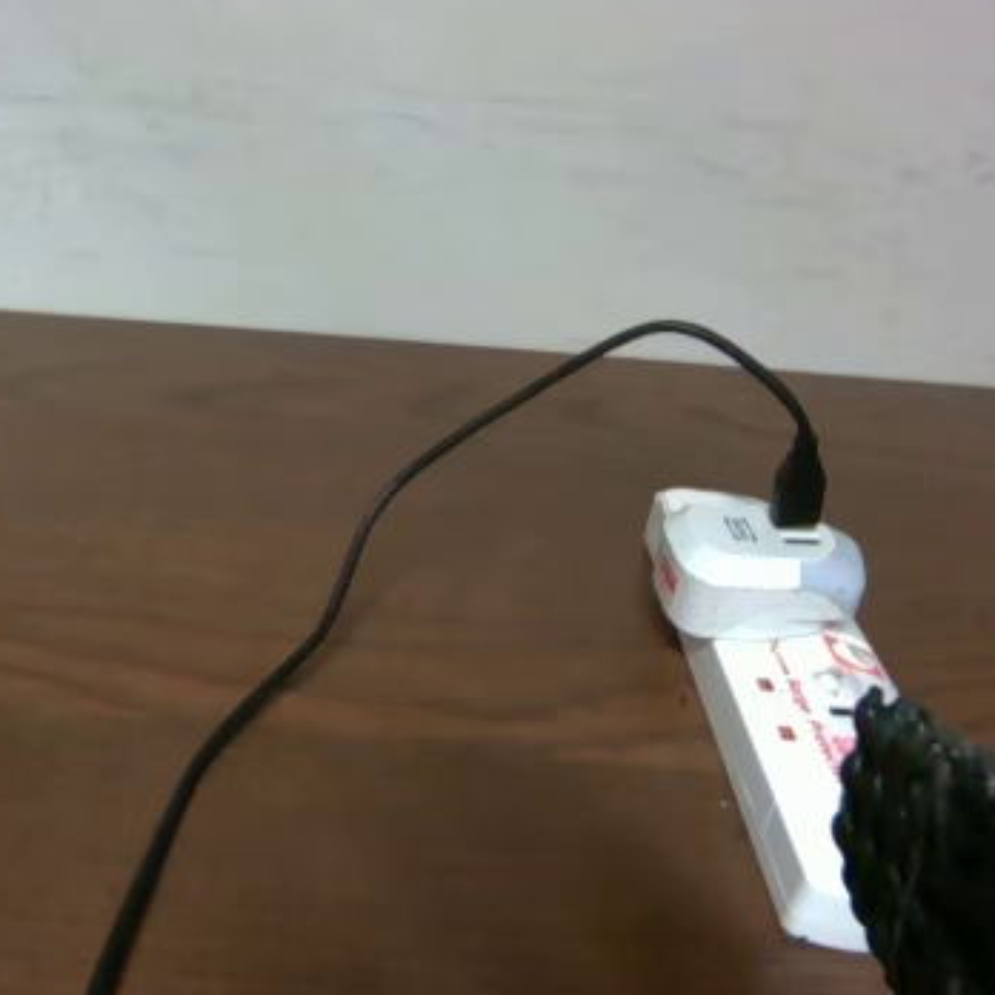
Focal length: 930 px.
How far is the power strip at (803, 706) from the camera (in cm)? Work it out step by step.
True size ≈ 6.1 cm
Edge pixels: (715, 739), (884, 676)
Size in the image = √((884 - 715)² + (739 - 676)²) = 180 px
Depth = focal length · true size / size in the image = 930 · 6.1 / 180 = 31.5 cm
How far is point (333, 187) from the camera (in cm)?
56.6
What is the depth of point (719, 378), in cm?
58.9
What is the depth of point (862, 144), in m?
0.541
